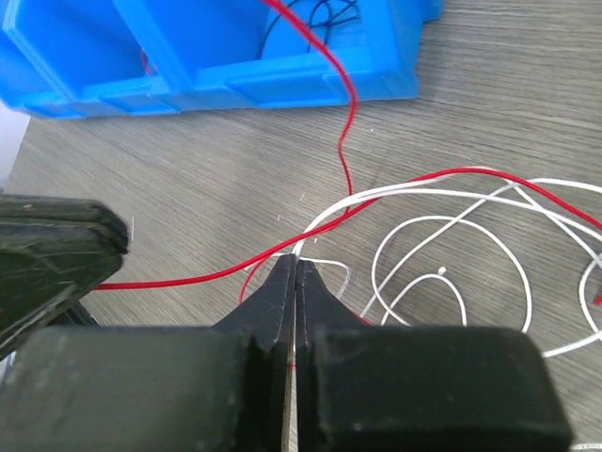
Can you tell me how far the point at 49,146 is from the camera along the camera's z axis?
46.6cm

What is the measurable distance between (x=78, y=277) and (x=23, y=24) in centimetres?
30.2

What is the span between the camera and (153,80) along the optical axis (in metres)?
0.267

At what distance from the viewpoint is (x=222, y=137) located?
0.299 meters

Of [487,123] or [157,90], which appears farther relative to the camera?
[157,90]

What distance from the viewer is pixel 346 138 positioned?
0.238 m

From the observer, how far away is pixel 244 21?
0.271 m

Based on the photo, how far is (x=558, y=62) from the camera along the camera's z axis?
0.181 meters

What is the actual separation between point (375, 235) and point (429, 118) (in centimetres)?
7.5

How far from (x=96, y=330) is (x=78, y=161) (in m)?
0.461

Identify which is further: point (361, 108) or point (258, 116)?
point (258, 116)

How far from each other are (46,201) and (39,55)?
28.2 cm

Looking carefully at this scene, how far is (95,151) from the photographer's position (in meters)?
0.403

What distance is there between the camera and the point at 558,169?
17.4cm

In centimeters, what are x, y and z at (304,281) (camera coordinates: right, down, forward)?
(0.1, 1.7, 11.5)

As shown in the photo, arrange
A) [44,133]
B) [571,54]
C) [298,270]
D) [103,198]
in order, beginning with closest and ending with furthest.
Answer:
[298,270]
[571,54]
[103,198]
[44,133]

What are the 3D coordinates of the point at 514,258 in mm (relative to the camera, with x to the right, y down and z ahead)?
(104, 16, 178)

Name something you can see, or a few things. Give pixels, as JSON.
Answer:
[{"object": "white cables", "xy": [451, 221]}]
